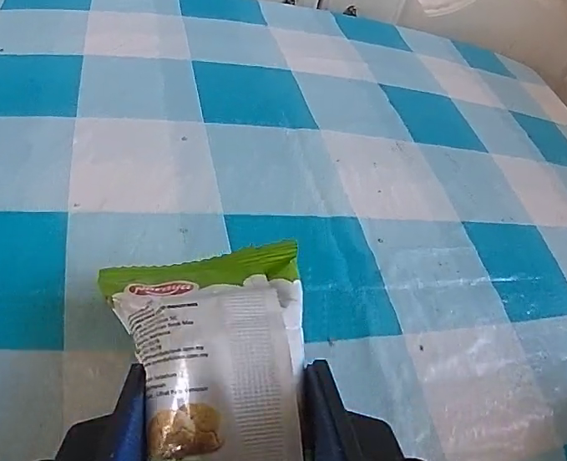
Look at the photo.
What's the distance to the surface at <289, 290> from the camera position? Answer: Approx. 5.2 in
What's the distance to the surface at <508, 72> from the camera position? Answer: Approx. 16.1 in
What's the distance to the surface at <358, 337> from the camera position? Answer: Approx. 6.8 in
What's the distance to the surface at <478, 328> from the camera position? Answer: Approx. 7.6 in
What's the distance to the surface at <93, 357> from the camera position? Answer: Approx. 5.5 in
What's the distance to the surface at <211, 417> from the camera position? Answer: Approx. 4.2 in
